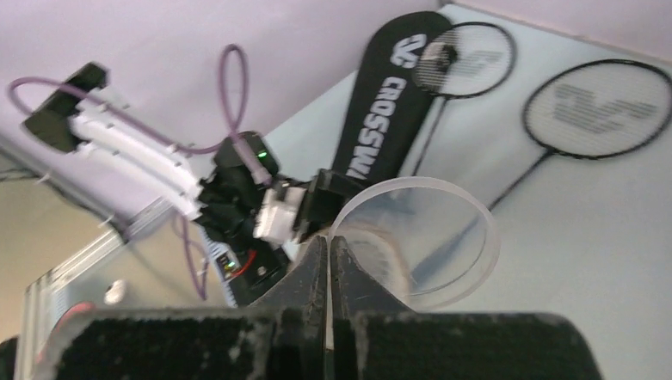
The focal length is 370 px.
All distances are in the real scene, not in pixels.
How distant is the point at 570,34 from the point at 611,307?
563mm

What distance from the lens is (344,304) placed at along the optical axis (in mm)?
78

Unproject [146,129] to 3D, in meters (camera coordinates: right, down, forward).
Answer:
(-0.251, -0.080, 0.487)

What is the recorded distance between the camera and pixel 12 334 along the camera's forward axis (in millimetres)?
1040

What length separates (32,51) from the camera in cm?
63.4

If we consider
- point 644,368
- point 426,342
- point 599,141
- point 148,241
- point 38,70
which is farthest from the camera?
point 148,241

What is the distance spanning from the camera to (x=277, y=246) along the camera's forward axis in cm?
69.2

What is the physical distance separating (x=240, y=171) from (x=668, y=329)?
52.2cm

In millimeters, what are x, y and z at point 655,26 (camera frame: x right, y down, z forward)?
(533, -274, 623)

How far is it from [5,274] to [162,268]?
0.784 meters

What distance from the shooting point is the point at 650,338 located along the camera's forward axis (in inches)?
16.49

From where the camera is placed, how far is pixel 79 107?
45.2 cm

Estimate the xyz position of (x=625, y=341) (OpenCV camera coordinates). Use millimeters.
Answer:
(334, 175, 425)

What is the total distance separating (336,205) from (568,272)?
32.4cm

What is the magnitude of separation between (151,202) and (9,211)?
0.700 m

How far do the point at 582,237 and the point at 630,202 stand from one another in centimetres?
8.5

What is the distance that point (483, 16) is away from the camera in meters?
0.890

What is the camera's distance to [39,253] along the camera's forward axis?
3.526 feet

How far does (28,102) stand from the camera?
669 mm

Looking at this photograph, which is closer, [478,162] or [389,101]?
[478,162]

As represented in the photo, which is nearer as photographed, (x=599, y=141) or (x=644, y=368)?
(x=644, y=368)

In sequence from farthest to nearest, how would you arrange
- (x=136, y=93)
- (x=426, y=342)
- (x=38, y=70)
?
(x=136, y=93)
(x=38, y=70)
(x=426, y=342)

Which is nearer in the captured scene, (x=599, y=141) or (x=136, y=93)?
(x=599, y=141)
